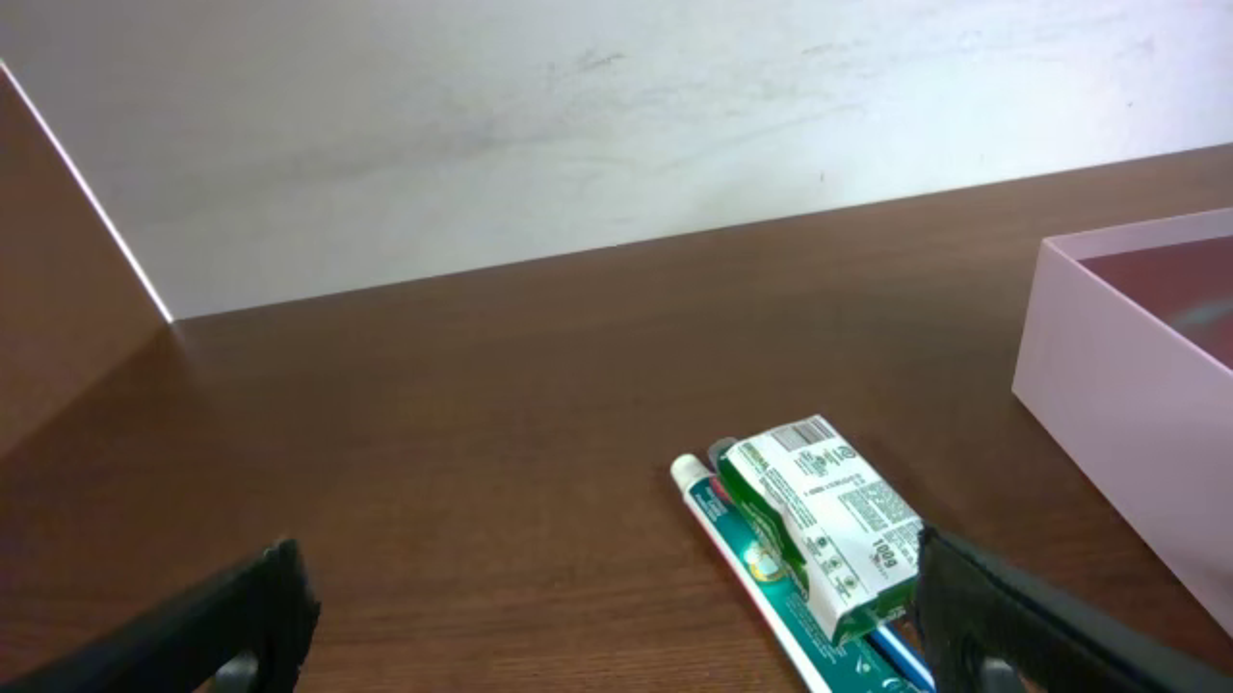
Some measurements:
The breadth of the toothpaste box seen at (829, 513) is about 54 mm.
